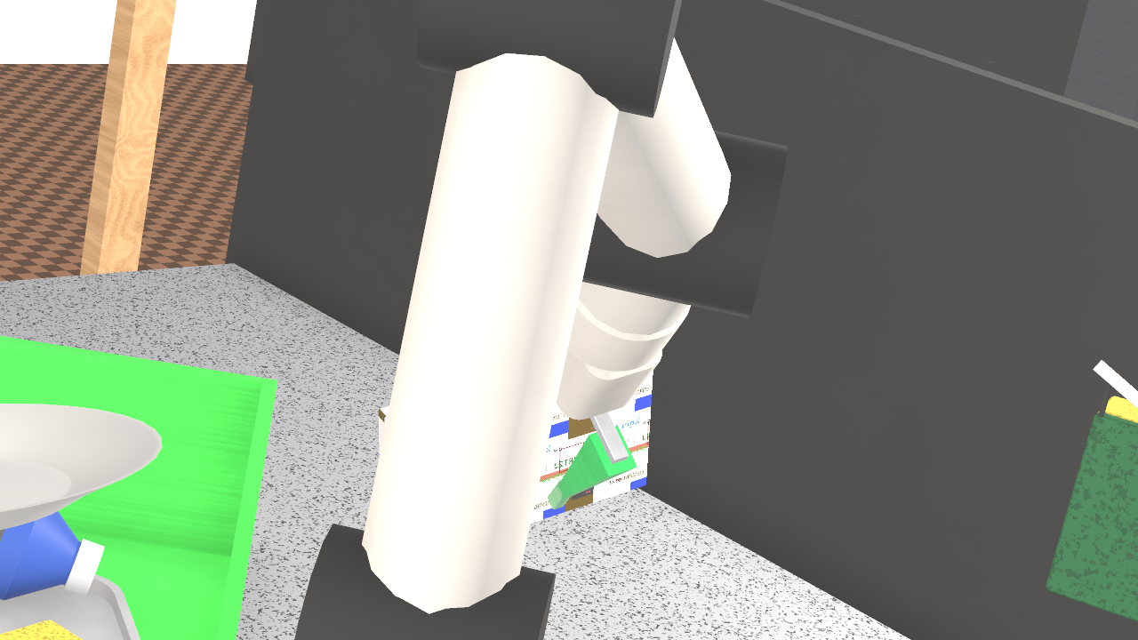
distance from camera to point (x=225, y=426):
136cm
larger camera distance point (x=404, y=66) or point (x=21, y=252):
Point (x=21, y=252)
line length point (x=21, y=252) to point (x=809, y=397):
346cm
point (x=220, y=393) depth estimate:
136cm
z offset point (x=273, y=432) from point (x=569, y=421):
26cm
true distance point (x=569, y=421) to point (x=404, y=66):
53cm
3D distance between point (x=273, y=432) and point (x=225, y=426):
25cm
